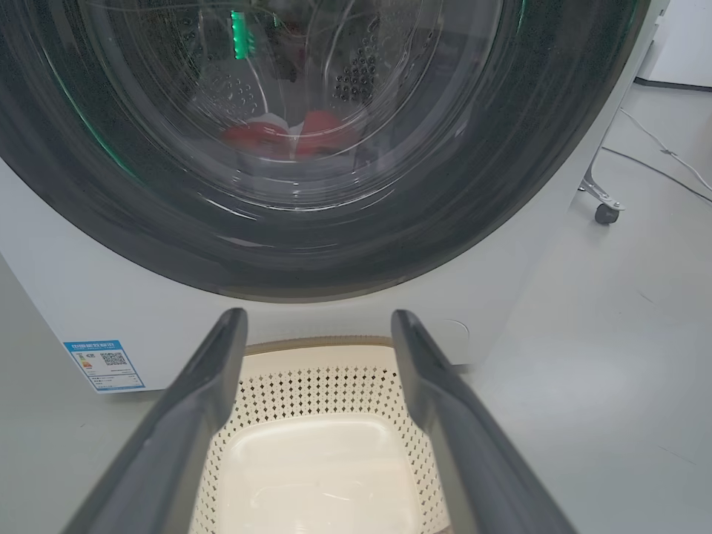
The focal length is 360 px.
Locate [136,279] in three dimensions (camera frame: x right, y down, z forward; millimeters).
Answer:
(-217, 13, 337)

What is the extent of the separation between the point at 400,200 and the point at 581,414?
0.45m

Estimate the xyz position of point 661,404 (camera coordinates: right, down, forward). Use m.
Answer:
(0.465, 0.210, 0.560)

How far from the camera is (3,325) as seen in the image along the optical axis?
0.54 metres

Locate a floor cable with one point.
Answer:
(695, 174)

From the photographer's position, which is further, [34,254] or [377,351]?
[377,351]

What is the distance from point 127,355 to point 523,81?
477mm

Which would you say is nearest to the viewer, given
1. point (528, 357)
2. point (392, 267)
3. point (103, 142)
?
point (103, 142)

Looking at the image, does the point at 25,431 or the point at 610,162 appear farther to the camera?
the point at 610,162

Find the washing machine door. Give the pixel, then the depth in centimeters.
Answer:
[73,178], 24.6 centimeters

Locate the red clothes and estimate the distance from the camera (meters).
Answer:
(288, 136), 0.374 meters

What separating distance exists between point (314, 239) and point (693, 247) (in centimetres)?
109.7

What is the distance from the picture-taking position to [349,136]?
36.3 cm

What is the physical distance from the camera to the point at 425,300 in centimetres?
43.4

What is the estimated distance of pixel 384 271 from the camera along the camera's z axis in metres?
0.34

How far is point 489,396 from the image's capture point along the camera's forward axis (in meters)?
0.54

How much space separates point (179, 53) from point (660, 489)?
71.8 cm

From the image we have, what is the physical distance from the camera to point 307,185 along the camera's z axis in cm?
33.4

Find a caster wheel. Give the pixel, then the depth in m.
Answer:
(605, 214), 0.999 m

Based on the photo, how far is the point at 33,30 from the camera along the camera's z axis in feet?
0.69

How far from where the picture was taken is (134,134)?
0.880 feet
